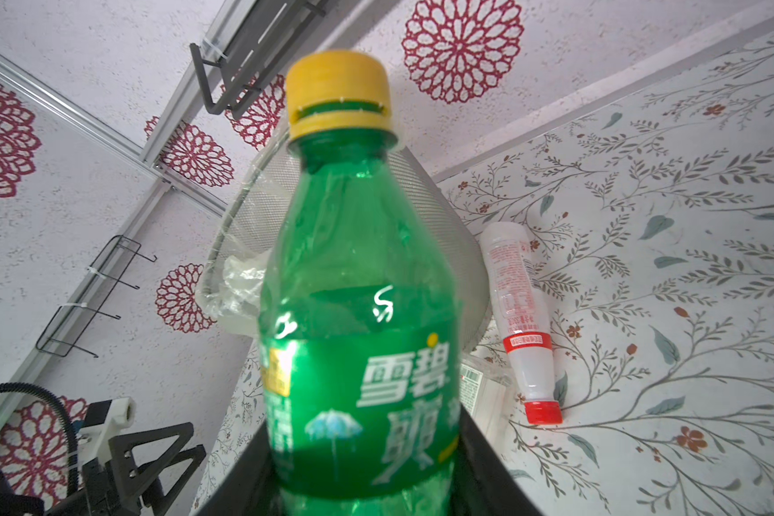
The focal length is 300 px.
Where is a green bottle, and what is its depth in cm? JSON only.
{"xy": [330, 397], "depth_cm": 5.9}
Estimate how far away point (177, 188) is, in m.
0.803
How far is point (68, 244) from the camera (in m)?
0.635
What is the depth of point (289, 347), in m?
0.060
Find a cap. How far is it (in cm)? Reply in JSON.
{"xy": [336, 76], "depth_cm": 7.4}
